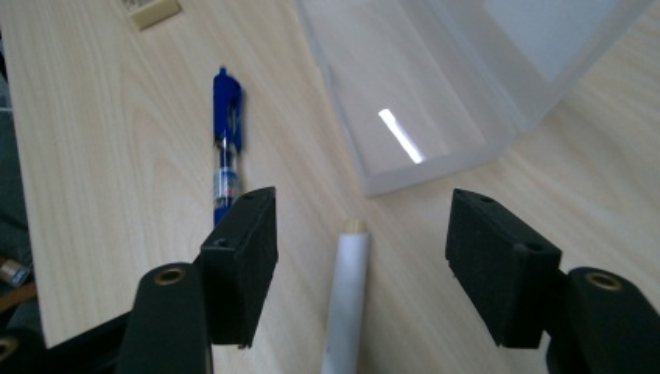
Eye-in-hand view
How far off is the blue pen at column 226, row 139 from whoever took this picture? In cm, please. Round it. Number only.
17
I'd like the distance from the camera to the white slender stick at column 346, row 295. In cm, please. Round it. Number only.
13
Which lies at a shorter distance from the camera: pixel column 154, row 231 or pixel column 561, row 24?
pixel column 561, row 24
